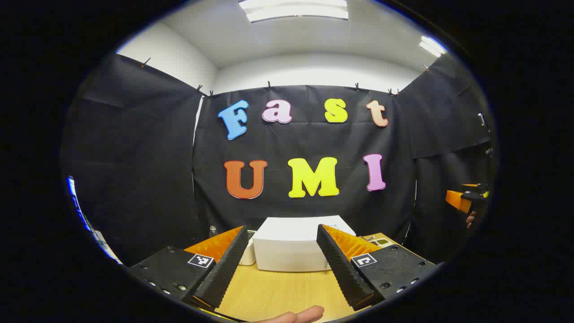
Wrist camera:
Depth check: which is nearer the camera, point x=208, y=88 or point x=186, y=166?
point x=186, y=166
Give the 3D distance separating point x=208, y=88 and the microwave oven at x=292, y=244.
208.5 cm
How distant is point x=389, y=164 from point x=300, y=265?
94.4 cm
please estimate depth for the microwave oven at x=292, y=244
44.0 cm
How far from the camera would you say point x=205, y=166 is?
91.4 cm
